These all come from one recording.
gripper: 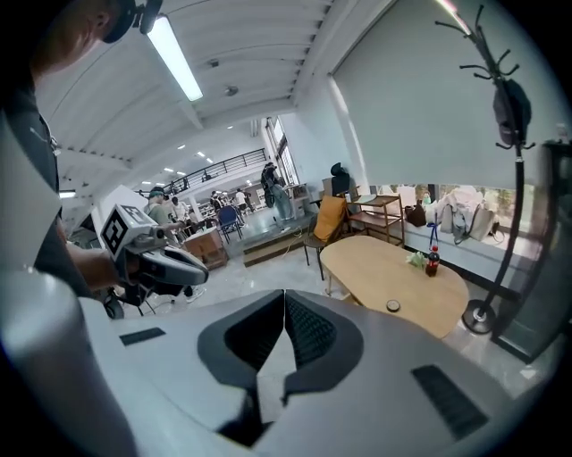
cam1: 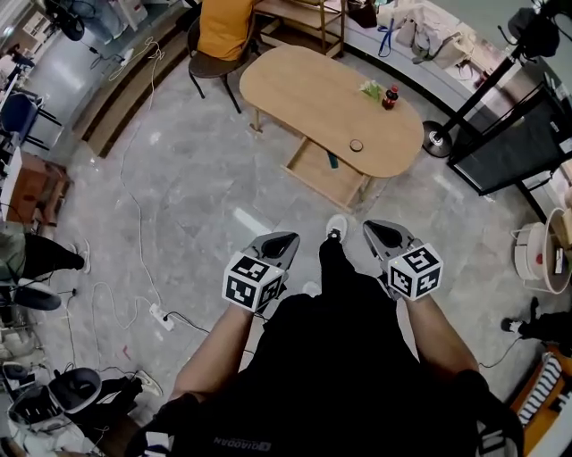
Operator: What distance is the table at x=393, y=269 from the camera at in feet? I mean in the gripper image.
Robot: 2
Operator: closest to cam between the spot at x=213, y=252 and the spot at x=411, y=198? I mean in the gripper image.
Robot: spot at x=411, y=198
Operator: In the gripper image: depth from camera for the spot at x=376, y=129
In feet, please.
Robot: 4
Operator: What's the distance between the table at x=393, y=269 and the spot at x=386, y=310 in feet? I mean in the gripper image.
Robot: 1
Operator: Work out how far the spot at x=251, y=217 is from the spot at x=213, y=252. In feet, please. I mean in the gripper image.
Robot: 5
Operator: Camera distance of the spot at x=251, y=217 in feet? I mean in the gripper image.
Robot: 12
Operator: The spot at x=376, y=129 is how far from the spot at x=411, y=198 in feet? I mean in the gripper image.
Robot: 3
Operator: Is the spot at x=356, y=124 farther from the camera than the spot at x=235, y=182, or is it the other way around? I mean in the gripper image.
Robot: spot at x=235, y=182
